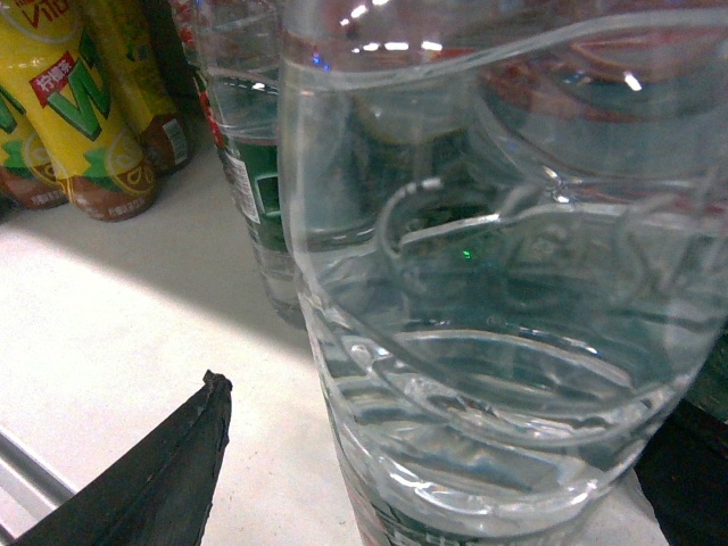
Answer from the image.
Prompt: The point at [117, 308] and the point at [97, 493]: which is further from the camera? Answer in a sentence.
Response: Looking at the point at [117, 308] and the point at [97, 493], the one further back is the point at [117, 308].

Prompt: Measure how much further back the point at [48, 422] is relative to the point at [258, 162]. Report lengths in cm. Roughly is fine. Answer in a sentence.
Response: Relative to the point at [258, 162], the point at [48, 422] is further back by 3 cm.

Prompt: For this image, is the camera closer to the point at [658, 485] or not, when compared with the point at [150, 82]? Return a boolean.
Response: True

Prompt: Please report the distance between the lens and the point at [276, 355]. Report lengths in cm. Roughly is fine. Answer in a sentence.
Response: In camera coordinates, the point at [276, 355] has a depth of 24 cm.

